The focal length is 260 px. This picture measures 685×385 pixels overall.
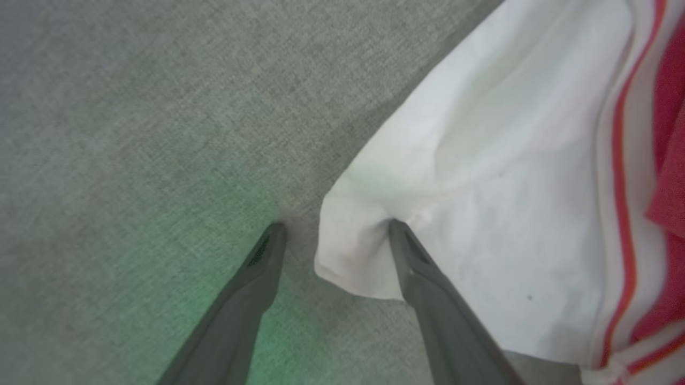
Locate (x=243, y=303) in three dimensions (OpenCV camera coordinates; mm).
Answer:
(-26, 31, 67)

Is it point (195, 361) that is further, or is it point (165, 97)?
point (165, 97)

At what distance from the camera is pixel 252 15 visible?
82 mm

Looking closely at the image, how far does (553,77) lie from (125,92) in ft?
0.462

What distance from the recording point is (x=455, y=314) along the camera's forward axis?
0.206 ft

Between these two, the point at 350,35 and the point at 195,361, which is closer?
the point at 195,361

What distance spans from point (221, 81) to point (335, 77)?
0.124 feet

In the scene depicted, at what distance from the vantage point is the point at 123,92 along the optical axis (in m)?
0.085

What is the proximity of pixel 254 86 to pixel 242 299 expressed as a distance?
2.57 inches

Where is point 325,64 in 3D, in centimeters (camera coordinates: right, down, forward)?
(-0.5, -3.9, 8.5)

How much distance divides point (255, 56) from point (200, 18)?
0.021 m

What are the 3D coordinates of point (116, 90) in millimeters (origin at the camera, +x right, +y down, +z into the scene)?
(-76, -32, 85)

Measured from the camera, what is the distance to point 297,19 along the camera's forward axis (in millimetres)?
83

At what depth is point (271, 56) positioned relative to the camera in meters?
0.084

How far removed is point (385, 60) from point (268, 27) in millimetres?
39

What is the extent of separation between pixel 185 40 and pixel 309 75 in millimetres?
42

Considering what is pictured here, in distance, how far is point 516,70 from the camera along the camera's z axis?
8.4 cm

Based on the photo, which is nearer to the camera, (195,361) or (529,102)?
(195,361)

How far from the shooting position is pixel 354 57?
0.278ft

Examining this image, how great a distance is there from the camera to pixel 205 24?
82 millimetres

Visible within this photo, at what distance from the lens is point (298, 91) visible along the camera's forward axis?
0.086m
